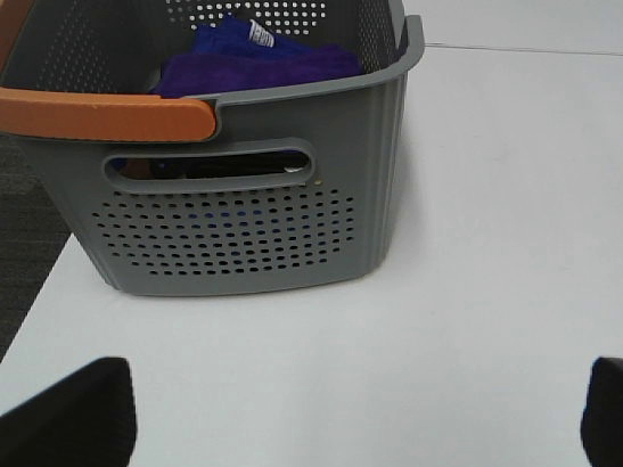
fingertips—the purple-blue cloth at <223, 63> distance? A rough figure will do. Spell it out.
forty-four centimetres
